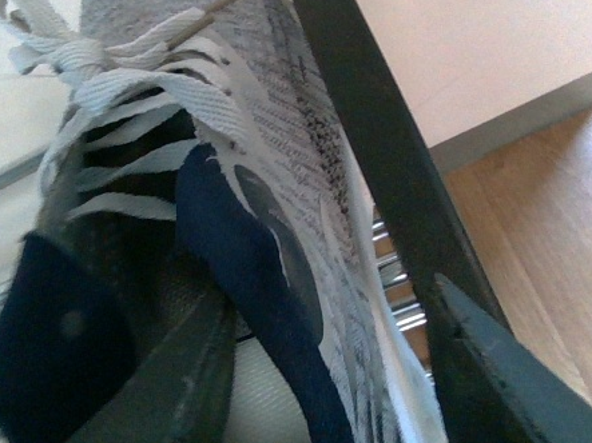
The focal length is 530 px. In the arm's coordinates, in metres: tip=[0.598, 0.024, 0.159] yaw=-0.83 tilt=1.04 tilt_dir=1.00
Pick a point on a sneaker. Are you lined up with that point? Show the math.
Sneaker: at (199, 150)
Going straight down, the gripper lands at: (334, 294)
Offset right in the image ~ -0.017 m
Offset up in the image ~ 0.023 m
Image right, in the arm's axes = (cos(yaw), sin(yaw)) = (cos(-0.83), sin(-0.83)) = (0.675, -0.738)
Image up, in the arm's axes = (-sin(yaw), cos(yaw)) = (0.738, 0.675)
Move = offset right * image right + offset up * image up = -0.017 * (0.675, -0.738) + 0.023 * (0.738, 0.675) = (0.005, 0.028) m
Target = tip + move = (0.598, 0.024) + (0.005, 0.028) = (0.603, 0.052) m
Length of the move = sqrt(0.005**2 + 0.028**2) = 0.028 m
Lined up (within 0.02 m)? 0.028 >= 0.02, so no
